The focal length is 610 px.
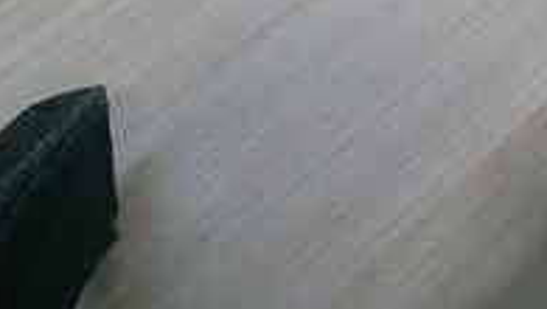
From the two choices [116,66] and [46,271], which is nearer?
[46,271]

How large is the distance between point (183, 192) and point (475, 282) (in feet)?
0.169

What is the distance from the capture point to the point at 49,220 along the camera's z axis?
0.244 feet

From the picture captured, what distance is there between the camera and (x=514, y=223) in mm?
105

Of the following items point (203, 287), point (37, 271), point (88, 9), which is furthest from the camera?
point (88, 9)

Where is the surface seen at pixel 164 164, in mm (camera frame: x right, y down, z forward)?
(-20, 1, 111)

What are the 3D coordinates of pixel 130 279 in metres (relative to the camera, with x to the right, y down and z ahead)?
(-0.023, 0.020, 0.104)

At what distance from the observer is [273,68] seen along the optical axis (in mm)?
118

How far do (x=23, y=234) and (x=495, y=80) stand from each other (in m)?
0.087

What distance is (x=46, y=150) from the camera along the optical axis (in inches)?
2.95

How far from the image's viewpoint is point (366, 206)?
0.107m

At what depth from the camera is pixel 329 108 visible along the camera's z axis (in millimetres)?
114

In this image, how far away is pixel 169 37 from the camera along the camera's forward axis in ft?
0.396

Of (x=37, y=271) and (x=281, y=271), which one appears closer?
(x=37, y=271)

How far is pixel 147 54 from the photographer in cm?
12.0

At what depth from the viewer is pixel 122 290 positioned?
4.09 inches

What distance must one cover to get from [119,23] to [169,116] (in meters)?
0.024

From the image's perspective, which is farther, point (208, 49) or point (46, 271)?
point (208, 49)

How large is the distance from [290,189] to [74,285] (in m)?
0.041

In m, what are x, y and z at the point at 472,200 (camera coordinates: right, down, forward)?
(0.035, 0.008, 0.107)

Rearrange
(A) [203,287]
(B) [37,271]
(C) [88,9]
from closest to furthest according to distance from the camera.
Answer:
1. (B) [37,271]
2. (A) [203,287]
3. (C) [88,9]

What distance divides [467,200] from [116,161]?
6.3 cm
